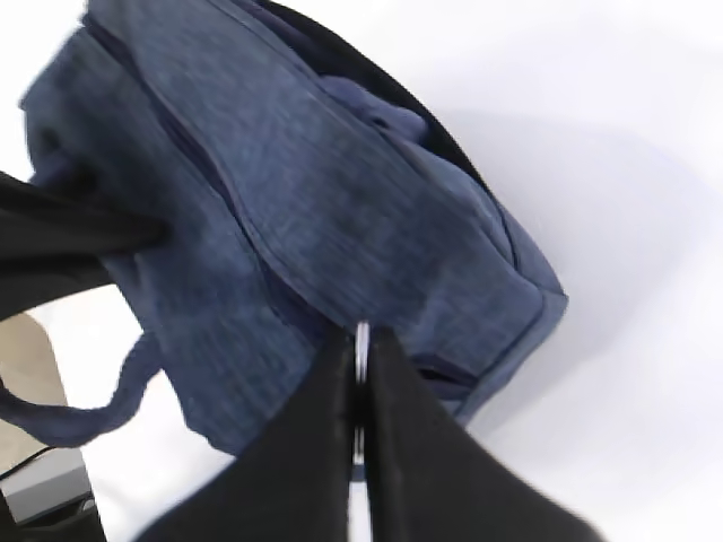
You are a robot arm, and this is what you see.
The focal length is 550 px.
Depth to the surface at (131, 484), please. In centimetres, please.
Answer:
36.5 centimetres
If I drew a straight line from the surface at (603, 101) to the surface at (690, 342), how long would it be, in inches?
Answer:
5.4 inches
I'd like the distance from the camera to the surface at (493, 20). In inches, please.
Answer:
13.6 inches
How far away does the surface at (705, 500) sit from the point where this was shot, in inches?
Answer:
10.5 inches
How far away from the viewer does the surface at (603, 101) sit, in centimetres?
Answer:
31.5 centimetres
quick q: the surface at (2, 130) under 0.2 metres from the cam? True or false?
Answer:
false
